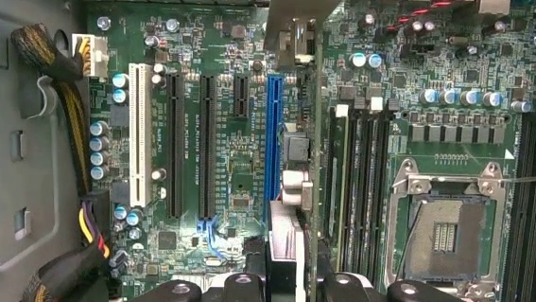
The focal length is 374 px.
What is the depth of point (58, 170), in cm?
21.0
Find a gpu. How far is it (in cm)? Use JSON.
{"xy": [286, 256], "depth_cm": 11.9}
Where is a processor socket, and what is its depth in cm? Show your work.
Location: (444, 236)
Edges: (386, 221), (501, 226)
Size in the image = √((501 - 386)² + (226 - 221)²) = 115 px
True size ≈ 7.8 cm
Distance from the camera = focal length × true size / size in the image = 374 × 7.8 / 115 = 25.4 cm
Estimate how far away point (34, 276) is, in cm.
17.7
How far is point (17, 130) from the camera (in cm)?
17.4
